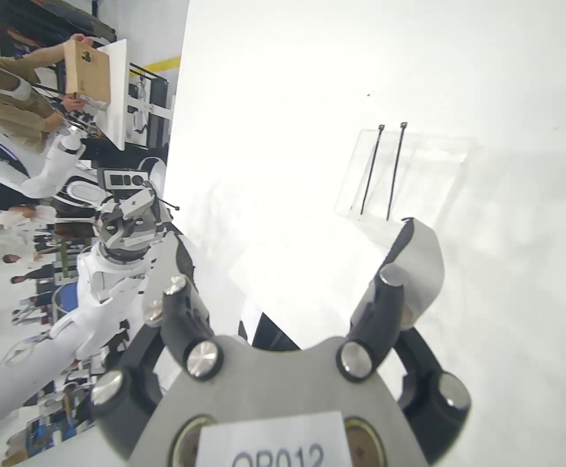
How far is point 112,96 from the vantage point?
1.25 meters

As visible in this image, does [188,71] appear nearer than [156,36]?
Yes

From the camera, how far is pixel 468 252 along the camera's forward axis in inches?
7.37

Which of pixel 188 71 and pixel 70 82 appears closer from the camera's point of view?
pixel 188 71

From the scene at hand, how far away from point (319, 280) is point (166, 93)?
2511 millimetres

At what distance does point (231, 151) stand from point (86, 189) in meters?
1.59

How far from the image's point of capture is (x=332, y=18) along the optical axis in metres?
0.26

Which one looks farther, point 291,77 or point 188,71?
point 188,71

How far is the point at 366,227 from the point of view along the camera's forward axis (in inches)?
9.51

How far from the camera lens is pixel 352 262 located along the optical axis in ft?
0.83

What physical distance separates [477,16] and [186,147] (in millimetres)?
557

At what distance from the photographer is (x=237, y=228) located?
401 millimetres

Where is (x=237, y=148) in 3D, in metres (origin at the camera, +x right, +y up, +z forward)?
(-0.096, 0.148, 0.391)

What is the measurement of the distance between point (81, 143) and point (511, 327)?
181.7 centimetres

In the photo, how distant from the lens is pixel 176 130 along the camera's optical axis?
0.56m

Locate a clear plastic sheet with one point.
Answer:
[429, 173]

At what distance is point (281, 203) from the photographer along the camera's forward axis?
1.071 feet

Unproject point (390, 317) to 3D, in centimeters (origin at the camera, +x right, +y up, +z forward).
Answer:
(3.3, -3.0, 6.3)
